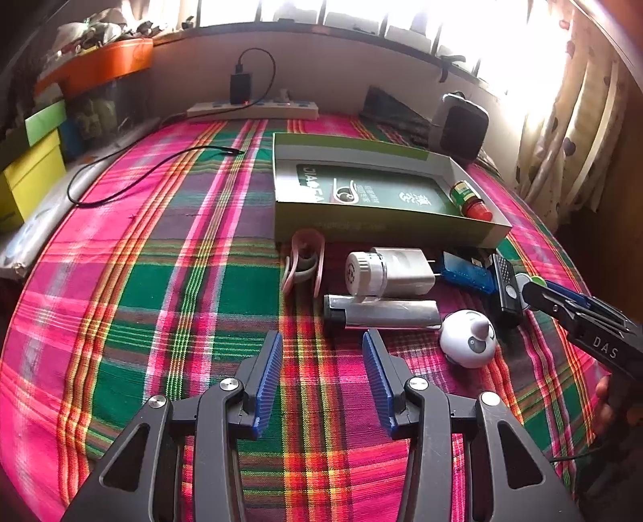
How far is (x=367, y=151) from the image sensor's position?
27.6 cm

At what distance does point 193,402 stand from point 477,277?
0.204 meters

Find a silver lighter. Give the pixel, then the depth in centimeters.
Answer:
(382, 313), 14.4 centimeters

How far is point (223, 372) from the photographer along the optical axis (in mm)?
116

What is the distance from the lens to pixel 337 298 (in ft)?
0.476

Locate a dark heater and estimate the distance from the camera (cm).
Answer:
(461, 128), 35.3 cm

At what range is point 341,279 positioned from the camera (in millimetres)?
168

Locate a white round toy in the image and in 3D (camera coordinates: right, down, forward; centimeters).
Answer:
(468, 339), at (9.0, 4.1, 12.9)

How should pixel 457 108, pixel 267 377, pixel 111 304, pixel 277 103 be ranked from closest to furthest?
pixel 267 377 → pixel 111 304 → pixel 457 108 → pixel 277 103

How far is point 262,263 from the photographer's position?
0.548ft

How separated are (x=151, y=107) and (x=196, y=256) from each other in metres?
0.557

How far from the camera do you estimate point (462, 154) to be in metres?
0.393

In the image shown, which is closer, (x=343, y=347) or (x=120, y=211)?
(x=343, y=347)

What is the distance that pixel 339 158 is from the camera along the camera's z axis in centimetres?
27.8

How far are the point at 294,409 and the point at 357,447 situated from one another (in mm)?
38

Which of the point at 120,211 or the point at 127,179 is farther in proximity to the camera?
the point at 127,179

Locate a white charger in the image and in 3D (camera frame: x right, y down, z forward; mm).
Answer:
(402,273), at (52, 0, 153)

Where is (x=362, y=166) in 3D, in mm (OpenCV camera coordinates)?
(51, -132, 284)

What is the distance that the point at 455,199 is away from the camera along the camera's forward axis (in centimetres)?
25.9

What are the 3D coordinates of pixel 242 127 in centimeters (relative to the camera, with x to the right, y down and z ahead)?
(-13.3, -24.8, 35.3)

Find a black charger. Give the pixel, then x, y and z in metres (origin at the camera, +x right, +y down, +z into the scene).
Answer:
(240,88), at (-0.153, -0.354, 0.359)

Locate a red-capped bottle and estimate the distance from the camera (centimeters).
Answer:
(472, 200), 23.5 centimeters

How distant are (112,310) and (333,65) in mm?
591
